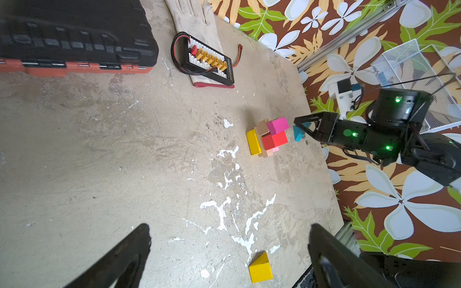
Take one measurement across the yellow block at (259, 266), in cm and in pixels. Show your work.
Real size: about 4.1 cm
Endpoints: (249, 270), (269, 264)
Size in the image = sqrt((269 - 249)^2 + (270 - 264)^2) = 21 px
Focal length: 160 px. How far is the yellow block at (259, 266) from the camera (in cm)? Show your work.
Distance from the camera = focal length * real size / size in the image = 160 * 4.1 / 21 = 31.2 cm
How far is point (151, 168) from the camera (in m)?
0.25
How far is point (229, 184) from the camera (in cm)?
34.2
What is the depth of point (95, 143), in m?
0.22
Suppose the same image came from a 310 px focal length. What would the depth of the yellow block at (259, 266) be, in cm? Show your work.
Distance from the camera = focal length * real size / size in the image = 310 * 4.1 / 21 = 60.5 cm
